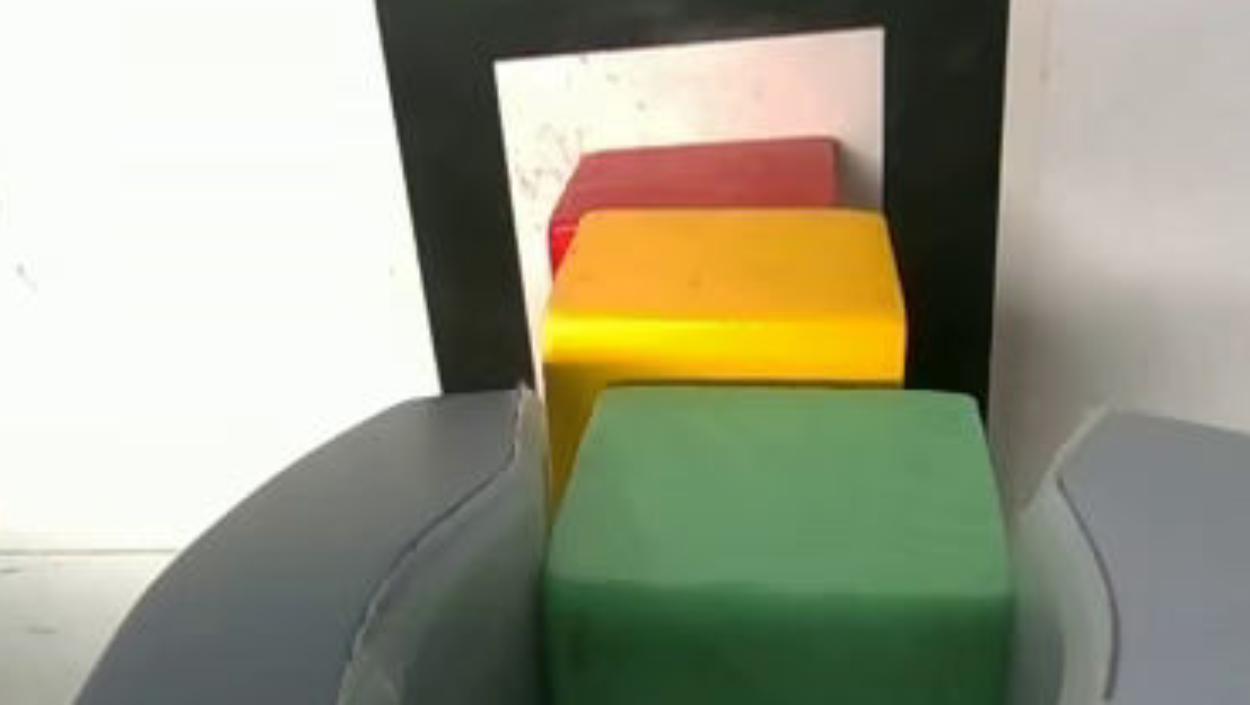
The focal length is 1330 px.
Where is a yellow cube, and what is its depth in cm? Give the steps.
Location: (669, 296)
Edge pixels: (547, 355), (902, 355)
Span in the image = 902 - 547 = 355 px
Actual span ~ 3.9 cm
Distance = focal length * actual span / span in the image = 1330 * 3.9 / 355 = 14.6 cm
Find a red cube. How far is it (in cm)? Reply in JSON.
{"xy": [723, 171], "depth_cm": 20.4}
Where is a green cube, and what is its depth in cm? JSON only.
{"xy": [774, 567], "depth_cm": 11.3}
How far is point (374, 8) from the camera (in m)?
0.213
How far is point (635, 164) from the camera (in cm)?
21.1
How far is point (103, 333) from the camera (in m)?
0.252
